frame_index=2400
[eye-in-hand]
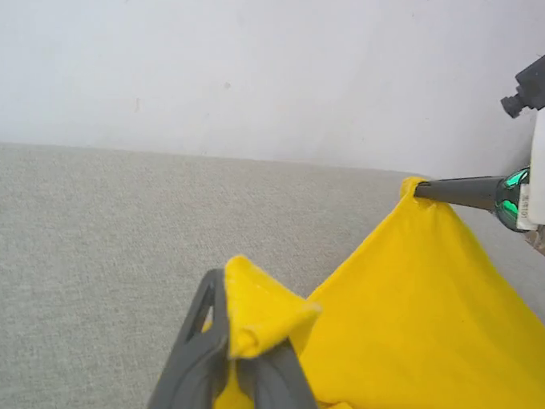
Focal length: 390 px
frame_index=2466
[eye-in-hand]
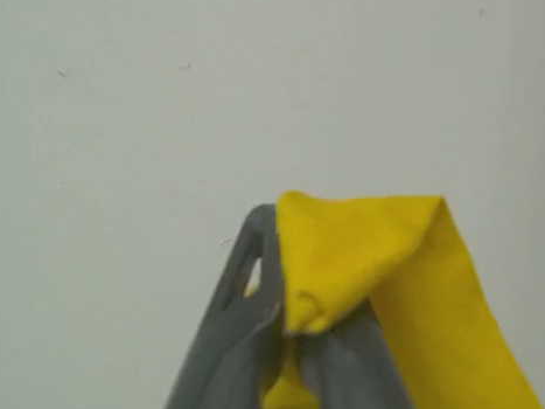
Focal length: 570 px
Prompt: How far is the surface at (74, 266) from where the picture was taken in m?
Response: Around 0.400 meters.

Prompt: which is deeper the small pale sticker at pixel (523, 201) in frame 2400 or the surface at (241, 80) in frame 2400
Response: The surface at (241, 80) in frame 2400.

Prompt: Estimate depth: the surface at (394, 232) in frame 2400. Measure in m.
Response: Around 0.342 meters.

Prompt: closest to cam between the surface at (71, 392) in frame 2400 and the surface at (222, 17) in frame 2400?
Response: The surface at (71, 392) in frame 2400.

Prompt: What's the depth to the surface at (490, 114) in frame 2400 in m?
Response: Around 0.920 meters.

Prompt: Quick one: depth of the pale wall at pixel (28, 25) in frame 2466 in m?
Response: Around 0.432 meters.

